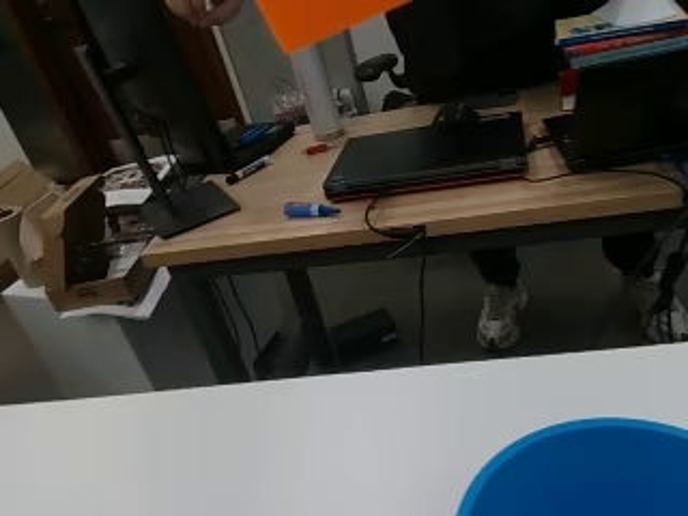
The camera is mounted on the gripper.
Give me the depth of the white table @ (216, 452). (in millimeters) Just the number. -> 566
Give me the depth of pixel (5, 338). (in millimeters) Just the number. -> 2677
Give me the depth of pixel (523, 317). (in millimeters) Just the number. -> 2089
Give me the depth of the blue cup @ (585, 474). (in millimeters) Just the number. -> 377
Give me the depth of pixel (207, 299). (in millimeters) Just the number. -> 1294
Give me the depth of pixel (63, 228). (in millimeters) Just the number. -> 1414
